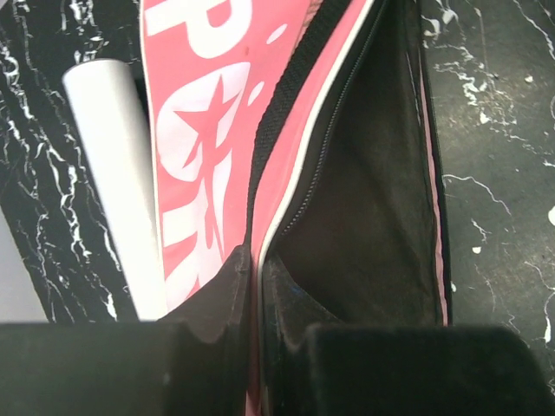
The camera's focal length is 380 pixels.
1. what depth is the surface at <411, 387> at
A rough figure will do.
0.03 meters.
2. what depth is the surface at <147, 247> at
(1) 1.10 meters
(2) 0.60 meters
(3) 0.33 meters
(3)
3. what depth is the surface at <450, 261> at
(1) 0.29 meters
(2) 0.14 meters
(3) 0.62 meters
(4) 1.32 meters
(1)
